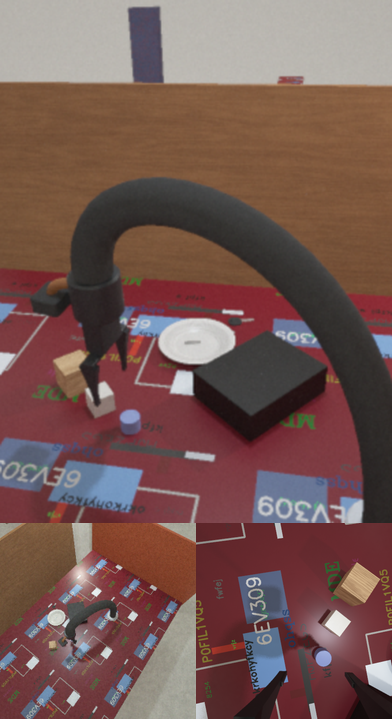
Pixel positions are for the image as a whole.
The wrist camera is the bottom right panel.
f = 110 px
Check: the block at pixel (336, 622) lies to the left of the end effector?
Nope.
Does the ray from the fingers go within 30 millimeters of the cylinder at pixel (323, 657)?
Yep.
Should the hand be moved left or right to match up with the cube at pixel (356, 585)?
right
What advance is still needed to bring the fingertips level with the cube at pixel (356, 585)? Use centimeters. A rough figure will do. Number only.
5
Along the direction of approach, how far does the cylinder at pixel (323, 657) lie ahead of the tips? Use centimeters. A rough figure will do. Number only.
8
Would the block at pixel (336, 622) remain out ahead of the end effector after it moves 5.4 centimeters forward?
Yep.
